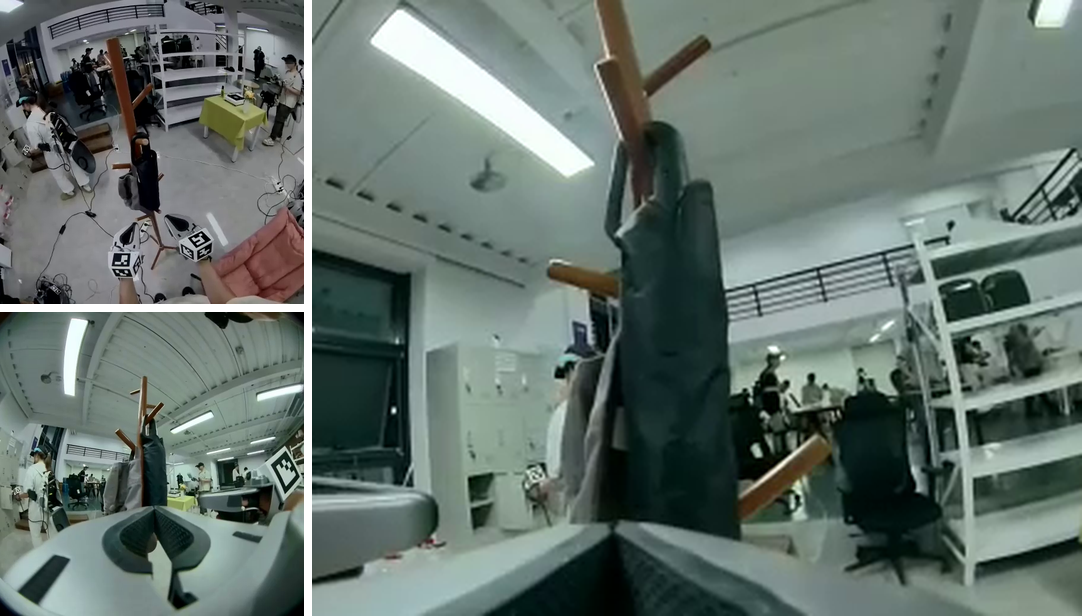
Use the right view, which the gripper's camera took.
z offset the point at <452, 134> from the umbrella at <675, 359>: 1.43 m
z offset the point at <370, 265> from the point at <709, 78>: 0.37 m
z offset the point at <426, 352> from the point at <463, 127>: 0.49 m
the point at <850, 73> depth estimate: 1.84 m
the point at <355, 260> distance to camera: 2.00 m
